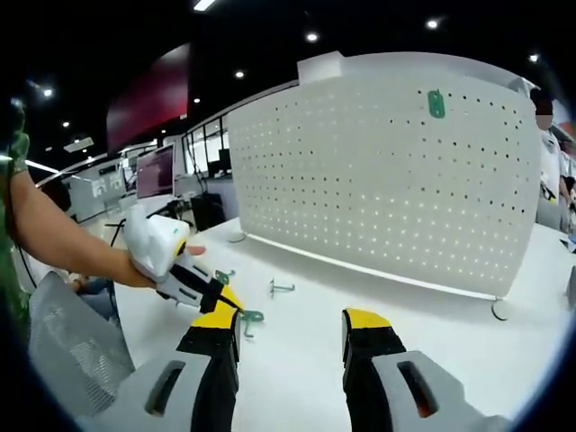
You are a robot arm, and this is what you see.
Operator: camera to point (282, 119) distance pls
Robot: ~356 mm
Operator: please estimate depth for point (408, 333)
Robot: ~200 mm
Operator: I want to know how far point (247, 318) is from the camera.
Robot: ~259 mm
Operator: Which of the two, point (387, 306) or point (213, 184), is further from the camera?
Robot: point (213, 184)
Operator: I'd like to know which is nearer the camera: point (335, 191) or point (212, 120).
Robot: point (335, 191)
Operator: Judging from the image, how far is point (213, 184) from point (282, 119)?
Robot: ~2445 mm
